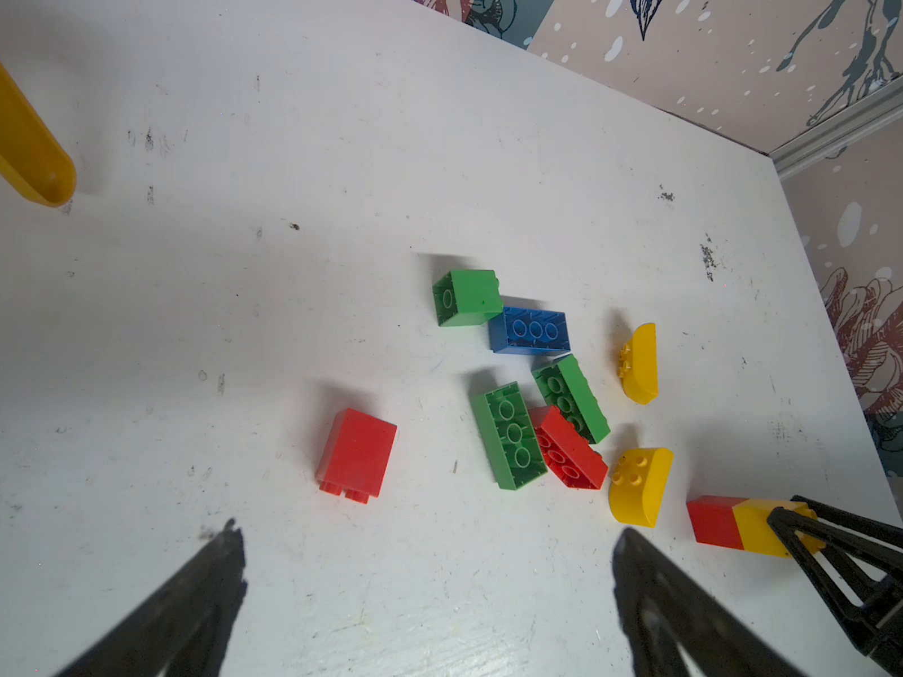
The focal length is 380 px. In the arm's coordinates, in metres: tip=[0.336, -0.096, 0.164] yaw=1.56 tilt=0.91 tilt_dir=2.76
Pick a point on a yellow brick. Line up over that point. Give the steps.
Yellow brick: pixel (640, 473)
Going straight down, the gripper lands at: (316, 510)
Gap right in the picture ≈ 0.246 m
Gap up in the picture ≈ 0.020 m
Picture right, in the arm's axes = (cos(yaw), sin(yaw)) = (cos(1.56), sin(1.56)) = (0.011, 1.000)
Picture up, in the arm's axes = (-sin(yaw), cos(yaw)) = (-1.000, 0.011)
Move = gap right · picture right + gap up · picture up = 0.246 · (0.011, 1.000) + 0.020 · (-1.000, 0.011) = (-0.017, 0.246) m
Goal = tip + move = (0.336, -0.096) + (-0.017, 0.246) = (0.319, 0.150) m
Length of the move = √((-0.017)² + 0.246²) = 0.247 m
Lined up before moving (within 0.02 m)? 0.247 ≥ 0.02, so no
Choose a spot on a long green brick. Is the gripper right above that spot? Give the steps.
Long green brick: pixel (561, 382)
Going straight down, the gripper lands at: (316, 510)
Gap right in the picture ≈ 0.173 m
Gap up in the picture ≈ 0.082 m
Picture right, in the arm's axes = (cos(yaw), sin(yaw)) = (cos(1.56), sin(1.56)) = (0.011, 1.000)
Picture up, in the arm's axes = (-sin(yaw), cos(yaw)) = (-1.000, 0.011)
Move = gap right · picture right + gap up · picture up = 0.173 · (0.011, 1.000) + 0.082 · (-1.000, 0.011) = (-0.080, 0.174) m
Goal = tip + move = (0.336, -0.096) + (-0.080, 0.174) = (0.256, 0.078) m
Length of the move = √((-0.080)² + 0.174²) = 0.192 m
Lined up (within 0.02 m)? 0.192 ≥ 0.02, so no
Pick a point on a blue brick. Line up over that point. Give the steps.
Blue brick: pixel (524, 332)
Going straight down, the gripper lands at: (316, 510)
Gap right in the picture ≈ 0.144 m
Gap up in the picture ≈ 0.118 m
Picture right, in the arm's axes = (cos(yaw), sin(yaw)) = (cos(1.56), sin(1.56)) = (0.011, 1.000)
Picture up, in the arm's axes = (-sin(yaw), cos(yaw)) = (-1.000, 0.011)
Move = gap right · picture right + gap up · picture up = 0.144 · (0.011, 1.000) + 0.118 · (-1.000, 0.011) = (-0.116, 0.145) m
Goal = tip + move = (0.336, -0.096) + (-0.116, 0.145) = (0.220, 0.049) m
Length of the move = √((-0.116)² + 0.145²) = 0.186 m
Lined up before moving (within 0.02 m)? 0.186 ≥ 0.02, so no
